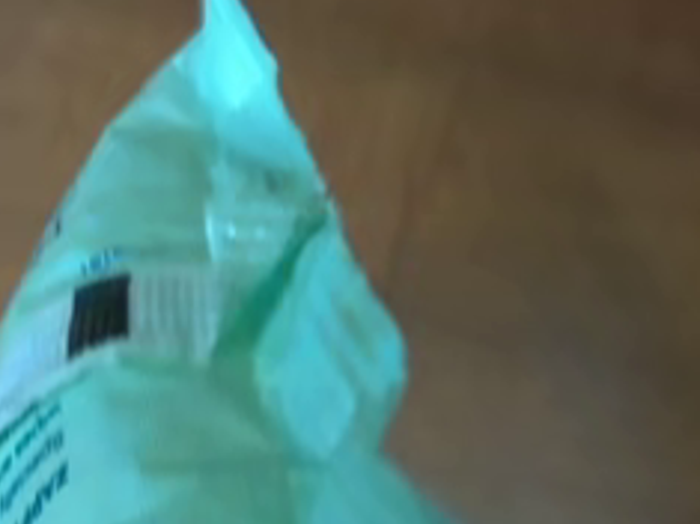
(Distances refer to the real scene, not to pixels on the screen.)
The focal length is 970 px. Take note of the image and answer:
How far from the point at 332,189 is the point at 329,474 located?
0.158 metres

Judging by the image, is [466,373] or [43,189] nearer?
[43,189]

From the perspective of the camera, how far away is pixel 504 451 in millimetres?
247

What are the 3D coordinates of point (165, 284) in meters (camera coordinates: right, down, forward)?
(-0.016, 0.002, 0.081)

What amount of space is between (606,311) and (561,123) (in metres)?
0.046

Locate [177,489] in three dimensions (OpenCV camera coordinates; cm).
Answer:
(-1.2, 1.7, 6.8)

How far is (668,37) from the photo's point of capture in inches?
9.47

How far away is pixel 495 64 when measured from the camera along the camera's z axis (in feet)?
0.765

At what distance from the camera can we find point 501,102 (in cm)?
23.5

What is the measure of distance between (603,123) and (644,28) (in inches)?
0.88

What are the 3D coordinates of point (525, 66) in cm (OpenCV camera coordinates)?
(3.8, -4.4, 23.5)

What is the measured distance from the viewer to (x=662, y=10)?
9.43 inches

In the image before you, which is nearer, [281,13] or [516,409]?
[281,13]

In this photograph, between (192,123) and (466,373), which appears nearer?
(192,123)

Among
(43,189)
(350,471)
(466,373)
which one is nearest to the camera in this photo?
(350,471)

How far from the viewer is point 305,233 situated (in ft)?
0.285

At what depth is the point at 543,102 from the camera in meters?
0.237

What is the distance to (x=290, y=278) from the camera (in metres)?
0.084

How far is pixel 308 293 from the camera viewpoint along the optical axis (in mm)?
84

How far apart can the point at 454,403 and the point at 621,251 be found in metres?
0.052

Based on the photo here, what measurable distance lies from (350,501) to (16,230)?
162 mm

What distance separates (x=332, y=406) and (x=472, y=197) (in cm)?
16.2

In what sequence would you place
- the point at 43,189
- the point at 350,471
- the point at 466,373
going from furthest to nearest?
the point at 466,373 → the point at 43,189 → the point at 350,471
